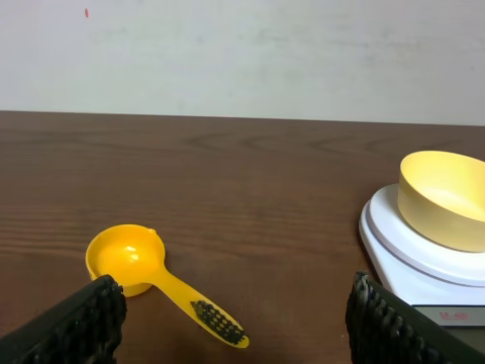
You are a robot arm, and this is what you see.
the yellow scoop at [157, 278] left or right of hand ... Left.
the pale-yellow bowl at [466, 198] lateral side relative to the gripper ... Right.
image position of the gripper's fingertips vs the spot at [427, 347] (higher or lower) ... Higher.
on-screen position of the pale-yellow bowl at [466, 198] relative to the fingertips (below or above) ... Above.
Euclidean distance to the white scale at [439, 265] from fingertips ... 26 centimetres.
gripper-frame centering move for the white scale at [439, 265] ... 17 centimetres to the right and 12 centimetres down.
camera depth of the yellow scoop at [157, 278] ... 27 centimetres.
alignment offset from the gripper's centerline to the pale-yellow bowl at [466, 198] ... 24 centimetres to the right and 10 centimetres down.
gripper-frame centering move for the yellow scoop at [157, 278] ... 7 centimetres to the left and 12 centimetres down.
